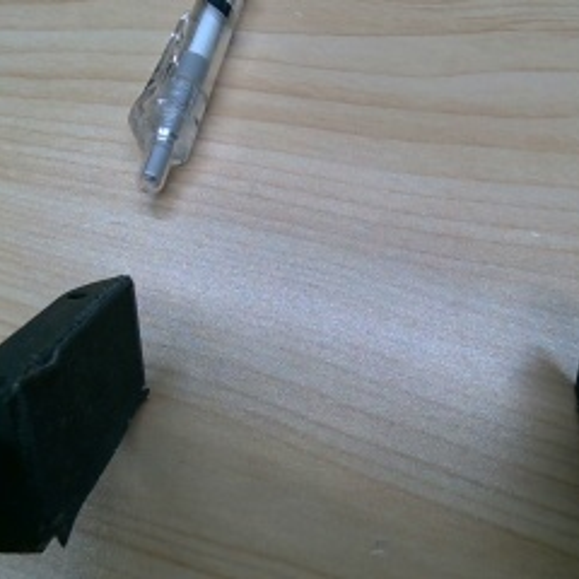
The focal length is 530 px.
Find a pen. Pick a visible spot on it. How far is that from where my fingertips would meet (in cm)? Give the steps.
Where the fingertips would meet: pixel (356, 319), depth ≈ 11.2 cm
Pen: pixel (165, 119), depth ≈ 11.9 cm
Forward = object depth − fingertip depth = 11.9 − 11.2 = 0.7 cm
Right of the fingertips ≈ -4.3 cm
Down from the fingertips ≈ -4.5 cm
Total distance = √(forward² + right² + down²) = √(0.7² + (-4.3)² + (-4.5)²) = 6.3 cm
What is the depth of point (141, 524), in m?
0.090
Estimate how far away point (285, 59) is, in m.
0.140
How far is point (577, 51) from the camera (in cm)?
14.2
